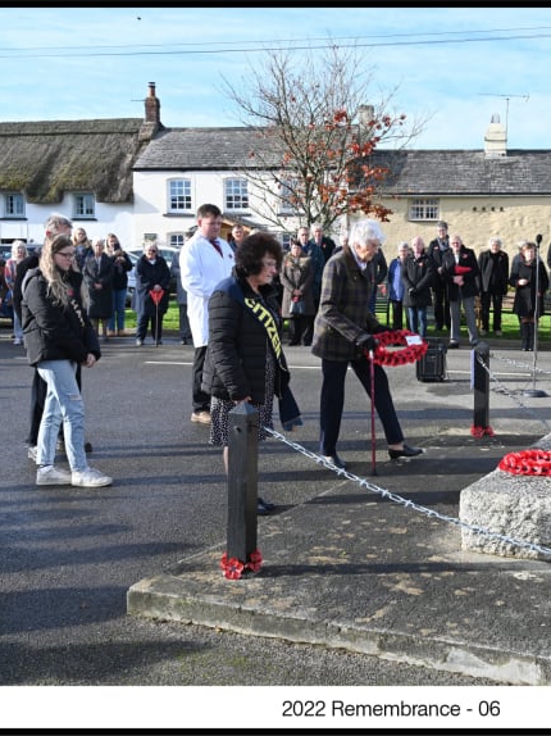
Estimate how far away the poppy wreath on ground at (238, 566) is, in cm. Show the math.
Edge pixels: (219, 566), (263, 562)
Physical size: about 23.3 cm
Size in pixels = sqrt((263 - 219)^2 + (566 - 562)^2) = 44 px
Focal length: about 940 px
Distance = focal length * physical size / size in pixels = 940 * 23.3 / 44 = 497.8 cm
